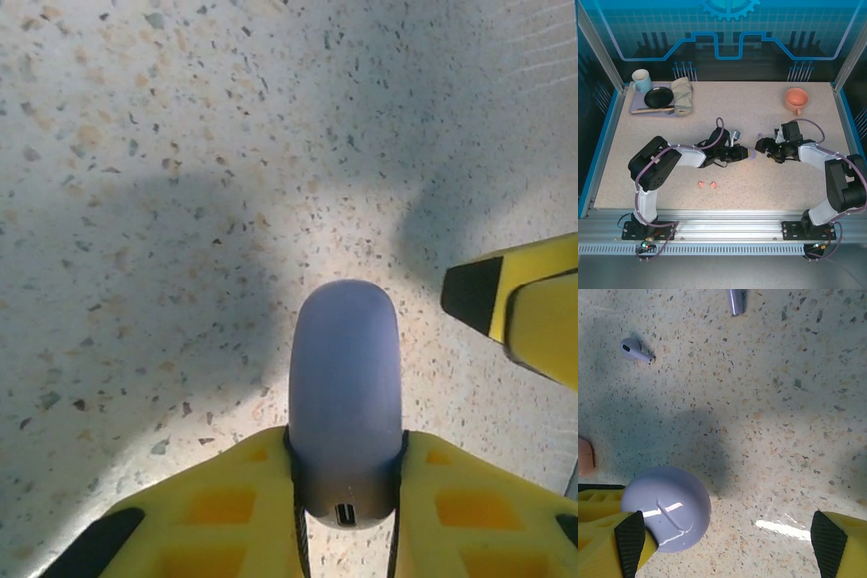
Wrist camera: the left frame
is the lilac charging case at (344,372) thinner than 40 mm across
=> Yes
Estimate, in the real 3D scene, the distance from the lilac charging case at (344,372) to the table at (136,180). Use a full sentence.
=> Measured in 3D, the distance from the lilac charging case at (344,372) to the table at (136,180) is 62 mm.
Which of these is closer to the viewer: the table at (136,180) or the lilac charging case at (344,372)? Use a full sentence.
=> Looking at the table at (136,180) and the lilac charging case at (344,372), what sits nearer the lens is the lilac charging case.
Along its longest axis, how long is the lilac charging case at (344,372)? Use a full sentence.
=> Along its longest axis, the lilac charging case at (344,372) measures 44 mm.
